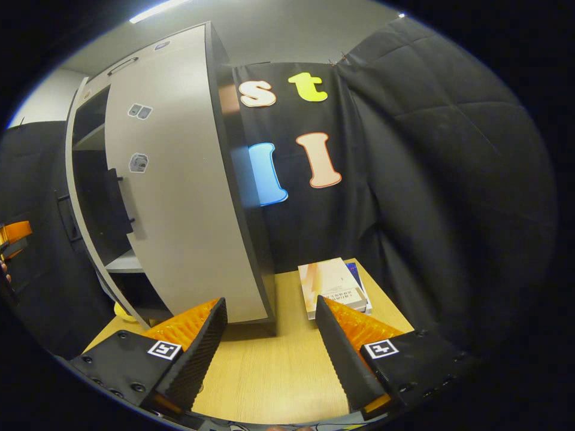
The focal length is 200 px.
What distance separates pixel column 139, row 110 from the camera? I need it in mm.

240 mm

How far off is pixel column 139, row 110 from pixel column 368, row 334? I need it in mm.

489 mm

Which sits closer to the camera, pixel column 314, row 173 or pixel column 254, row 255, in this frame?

pixel column 254, row 255

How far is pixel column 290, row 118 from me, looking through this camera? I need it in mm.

837 mm

